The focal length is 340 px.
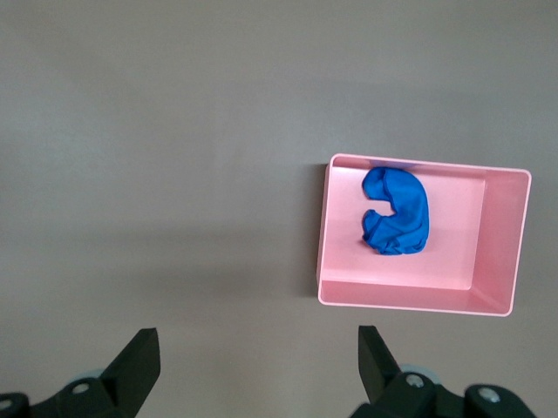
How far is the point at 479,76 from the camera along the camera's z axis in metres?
0.608

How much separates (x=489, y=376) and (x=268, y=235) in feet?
1.726

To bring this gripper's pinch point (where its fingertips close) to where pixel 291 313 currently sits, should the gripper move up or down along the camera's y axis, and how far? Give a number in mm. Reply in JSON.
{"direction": "down", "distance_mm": 138}

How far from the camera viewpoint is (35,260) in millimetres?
629

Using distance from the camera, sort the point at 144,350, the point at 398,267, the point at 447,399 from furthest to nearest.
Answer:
the point at 398,267 → the point at 144,350 → the point at 447,399

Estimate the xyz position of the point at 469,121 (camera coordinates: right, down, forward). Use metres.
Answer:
(0.347, -0.164, 0.616)

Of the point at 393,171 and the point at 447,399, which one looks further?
the point at 393,171

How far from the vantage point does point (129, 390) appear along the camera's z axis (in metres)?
0.120

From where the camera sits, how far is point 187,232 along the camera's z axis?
628 millimetres

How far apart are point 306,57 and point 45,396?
0.817 meters

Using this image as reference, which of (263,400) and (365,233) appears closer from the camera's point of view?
(365,233)

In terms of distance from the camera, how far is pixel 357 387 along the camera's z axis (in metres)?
0.665

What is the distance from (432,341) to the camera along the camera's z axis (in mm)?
658

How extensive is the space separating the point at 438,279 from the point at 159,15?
0.706m

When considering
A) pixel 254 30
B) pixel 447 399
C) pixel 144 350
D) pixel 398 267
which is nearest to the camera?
pixel 447 399

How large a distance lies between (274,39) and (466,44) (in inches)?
13.66

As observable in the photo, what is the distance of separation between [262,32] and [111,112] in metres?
0.307

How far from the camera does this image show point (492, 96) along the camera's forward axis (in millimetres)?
612

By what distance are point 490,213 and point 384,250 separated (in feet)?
0.698

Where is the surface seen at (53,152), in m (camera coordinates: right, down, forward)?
(-0.415, -0.105, 0.609)

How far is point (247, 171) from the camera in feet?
2.029

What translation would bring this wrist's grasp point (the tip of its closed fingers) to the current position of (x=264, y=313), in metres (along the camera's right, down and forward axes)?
(-0.021, 0.137, 0.482)

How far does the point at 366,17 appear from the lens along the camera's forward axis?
59.4cm

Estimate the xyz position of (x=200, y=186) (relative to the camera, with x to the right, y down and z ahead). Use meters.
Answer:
(-0.149, -0.043, 0.620)

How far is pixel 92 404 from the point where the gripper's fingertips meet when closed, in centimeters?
8.1

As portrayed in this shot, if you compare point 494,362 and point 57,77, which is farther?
point 494,362

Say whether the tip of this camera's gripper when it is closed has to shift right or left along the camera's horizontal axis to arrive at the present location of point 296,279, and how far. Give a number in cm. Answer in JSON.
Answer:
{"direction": "right", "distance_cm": 4.1}
